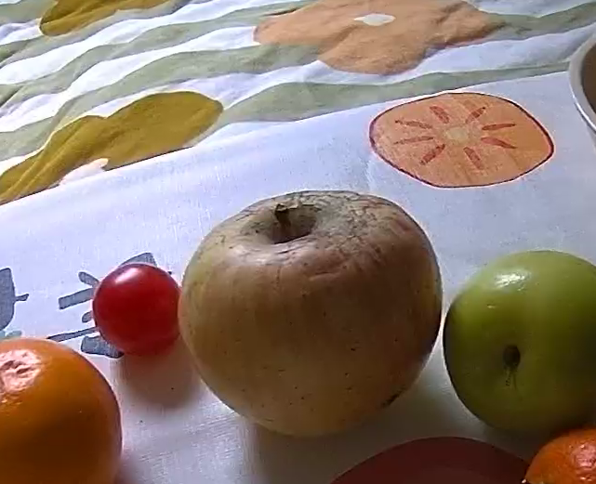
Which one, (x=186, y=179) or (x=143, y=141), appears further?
(x=143, y=141)

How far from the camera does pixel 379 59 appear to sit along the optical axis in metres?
0.76

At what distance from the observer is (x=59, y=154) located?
69.8 centimetres

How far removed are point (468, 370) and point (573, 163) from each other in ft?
0.50

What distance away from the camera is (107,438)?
181 mm

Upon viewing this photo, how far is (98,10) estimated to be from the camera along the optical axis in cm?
100.9

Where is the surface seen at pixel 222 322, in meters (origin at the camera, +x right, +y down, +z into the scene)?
(-0.019, 0.020, 0.171)

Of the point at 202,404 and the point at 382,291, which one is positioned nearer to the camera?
the point at 382,291

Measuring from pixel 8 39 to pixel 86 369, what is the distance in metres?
0.98

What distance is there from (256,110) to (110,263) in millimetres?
439

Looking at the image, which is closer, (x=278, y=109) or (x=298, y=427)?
(x=298, y=427)

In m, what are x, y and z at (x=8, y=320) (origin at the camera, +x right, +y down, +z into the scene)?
(-0.115, 0.027, 0.257)

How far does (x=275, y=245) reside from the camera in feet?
0.59

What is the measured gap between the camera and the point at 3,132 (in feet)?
2.60

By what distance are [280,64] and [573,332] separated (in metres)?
0.65

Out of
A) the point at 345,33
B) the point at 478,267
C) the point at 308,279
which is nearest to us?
the point at 308,279

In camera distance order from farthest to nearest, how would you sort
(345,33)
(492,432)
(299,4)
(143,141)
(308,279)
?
(299,4) > (345,33) > (143,141) > (492,432) > (308,279)

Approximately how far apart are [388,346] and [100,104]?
26.27 inches

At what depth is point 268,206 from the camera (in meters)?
0.20

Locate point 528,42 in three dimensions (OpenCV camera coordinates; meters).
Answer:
(0.266, -0.250, 0.781)

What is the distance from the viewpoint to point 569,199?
0.884 ft

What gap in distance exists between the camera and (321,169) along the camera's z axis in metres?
0.30

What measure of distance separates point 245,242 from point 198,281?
1.6 cm
